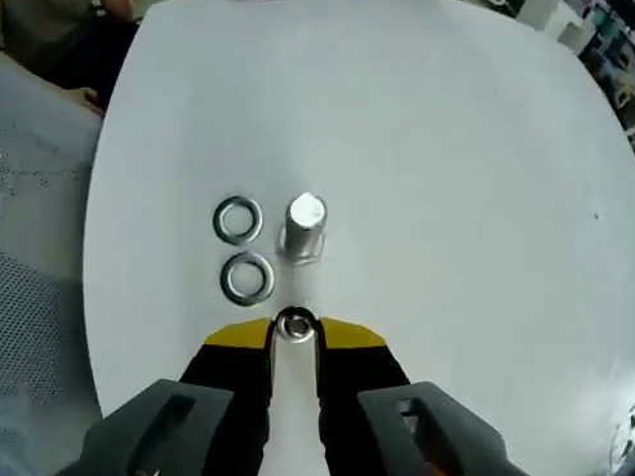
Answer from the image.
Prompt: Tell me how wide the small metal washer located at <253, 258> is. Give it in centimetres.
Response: 3.5 centimetres.

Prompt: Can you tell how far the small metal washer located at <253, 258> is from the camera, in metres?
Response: 0.178 metres.

